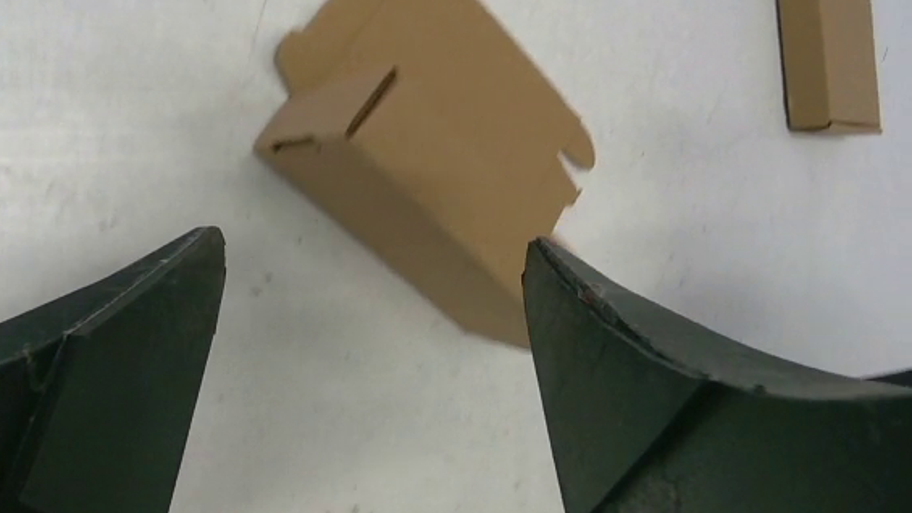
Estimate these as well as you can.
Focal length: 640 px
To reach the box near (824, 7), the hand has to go right.
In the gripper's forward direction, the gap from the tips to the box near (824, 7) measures 0.29 m.
